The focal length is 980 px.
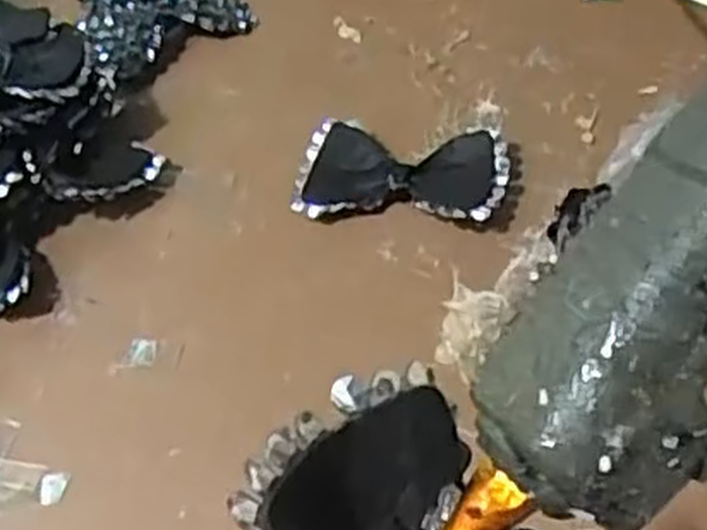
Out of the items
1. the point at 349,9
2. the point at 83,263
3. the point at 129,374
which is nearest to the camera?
the point at 129,374

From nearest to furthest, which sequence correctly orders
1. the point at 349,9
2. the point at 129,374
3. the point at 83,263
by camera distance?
1. the point at 129,374
2. the point at 83,263
3. the point at 349,9

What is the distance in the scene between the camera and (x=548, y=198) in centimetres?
43.6

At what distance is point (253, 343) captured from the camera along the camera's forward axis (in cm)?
41.1

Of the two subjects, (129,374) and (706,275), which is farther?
(129,374)

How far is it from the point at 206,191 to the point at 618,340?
321 millimetres

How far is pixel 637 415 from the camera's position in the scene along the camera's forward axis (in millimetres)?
172

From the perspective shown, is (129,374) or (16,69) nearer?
(129,374)

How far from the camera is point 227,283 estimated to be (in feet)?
1.412

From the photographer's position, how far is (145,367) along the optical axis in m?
0.409

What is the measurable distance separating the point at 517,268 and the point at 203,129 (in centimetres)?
32.3

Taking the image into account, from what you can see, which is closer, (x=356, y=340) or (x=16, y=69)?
(x=356, y=340)

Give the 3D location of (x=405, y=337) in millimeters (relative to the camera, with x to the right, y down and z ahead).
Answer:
(22, 29, 406)

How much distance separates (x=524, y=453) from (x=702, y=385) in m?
0.034

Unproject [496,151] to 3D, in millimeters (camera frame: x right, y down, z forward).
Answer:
(66, -52, 439)

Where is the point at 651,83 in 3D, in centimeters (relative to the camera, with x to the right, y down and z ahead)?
(14.9, -9.1, 47.5)

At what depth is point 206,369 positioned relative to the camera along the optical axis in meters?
0.406

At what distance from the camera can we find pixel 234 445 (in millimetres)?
385

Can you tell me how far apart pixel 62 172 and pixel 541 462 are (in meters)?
0.328

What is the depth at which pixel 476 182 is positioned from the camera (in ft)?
1.415

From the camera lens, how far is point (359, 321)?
0.415 m

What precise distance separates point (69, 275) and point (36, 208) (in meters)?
0.035

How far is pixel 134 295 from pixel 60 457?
76 mm
